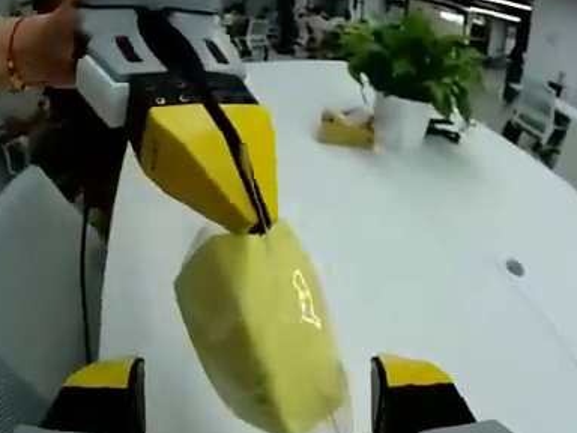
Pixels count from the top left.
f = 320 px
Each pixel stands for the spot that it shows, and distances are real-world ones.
The distance from pixel column 102, row 313 to pixel column 199, row 278 is 11.3 inches.
The vector from pixel column 419, row 33 to pixel column 328, row 340 has a length of 27.2 inches.
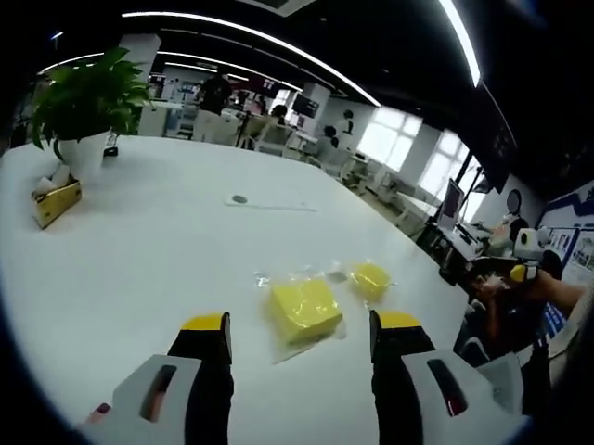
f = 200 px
The distance from pixel column 445, row 115 to pixel column 344, row 261 is 194.5 inches.
The vector from pixel column 422, row 197 to pixel column 333, row 312 has a length of 192.6 inches.
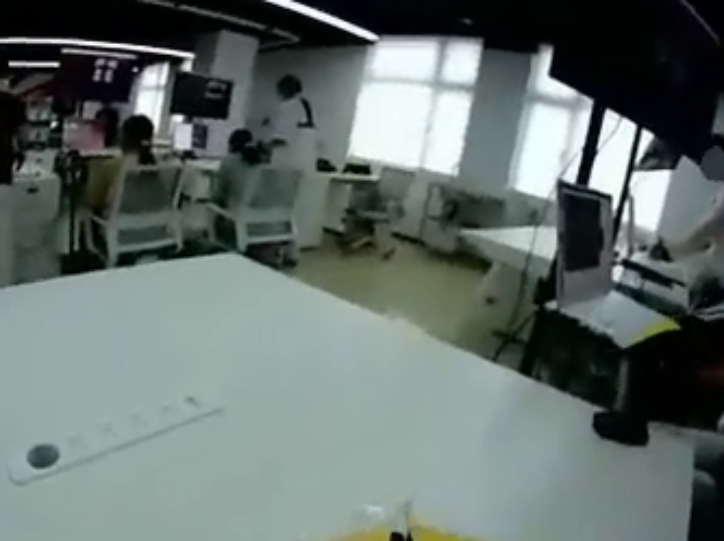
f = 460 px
The distance from pixel column 372, row 359 to pixel column 470, row 90 is 194.1 inches.
The vector from pixel column 435, row 101 to pixel column 372, row 24 has a length of 53.6 inches.
